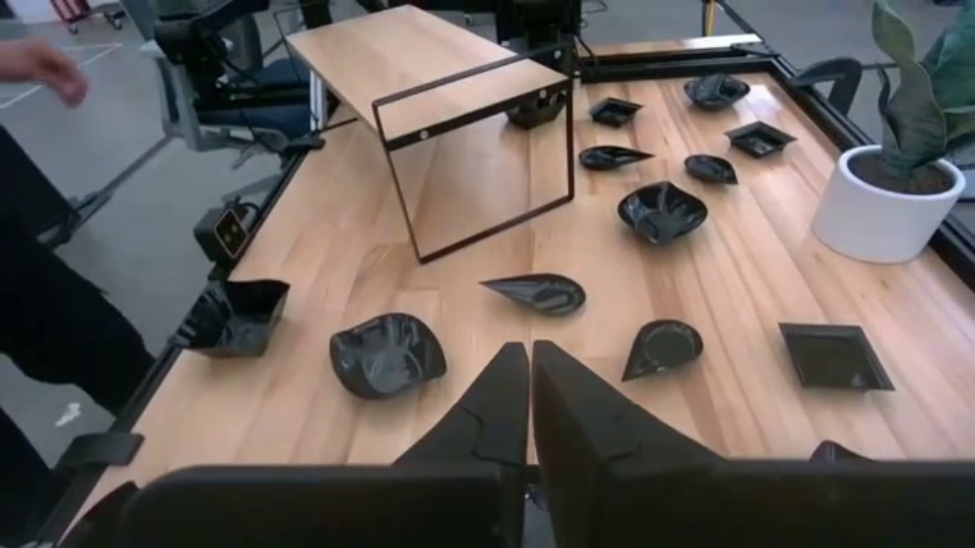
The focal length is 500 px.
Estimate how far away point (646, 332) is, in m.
0.422
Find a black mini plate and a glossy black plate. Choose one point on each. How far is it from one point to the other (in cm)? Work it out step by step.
Black mini plate: pixel (831, 350), depth ~ 38.3 cm
Glossy black plate: pixel (387, 352), depth ~ 40.4 cm
Gap across the image ~ 35.0 cm
Depth gap = 40.4 - 38.3 = 2.1 cm
Total distance = sqrt(gap across the image**2 + depth gap**2) = sqrt(35.0**2 + 2.1**2) = 35.1 cm
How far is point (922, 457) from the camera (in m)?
0.333
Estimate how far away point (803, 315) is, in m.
0.431
